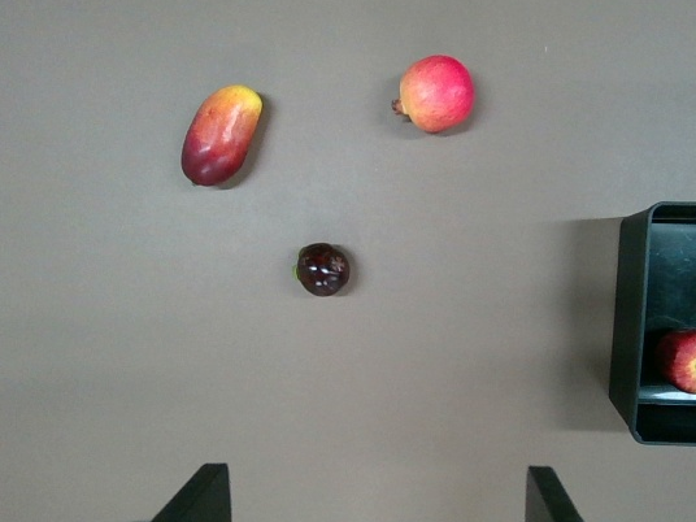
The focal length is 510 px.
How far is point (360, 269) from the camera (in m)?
0.60
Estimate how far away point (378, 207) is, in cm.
59.4
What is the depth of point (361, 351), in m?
0.62
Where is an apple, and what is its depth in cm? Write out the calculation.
Position in the image: (695, 361)
Edges: (694, 329), (694, 392)
Apparent span = 392 − 329 = 63 px
Real span ≈ 6.8 cm
Depth = focal length × real span ÷ apparent span = 510 × 6.8 ÷ 63 = 55.0 cm
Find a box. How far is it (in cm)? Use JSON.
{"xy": [695, 269], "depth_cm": 57.8}
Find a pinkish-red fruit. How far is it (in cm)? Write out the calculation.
Position in the image: (435, 87)
Edges: (415, 125), (458, 61)
Apparent span = √((458 − 415)² + (125 − 61)²) = 77 px
Real span ≈ 7.5 cm
Depth = focal length × real span ÷ apparent span = 510 × 7.5 ÷ 77 = 49.7 cm
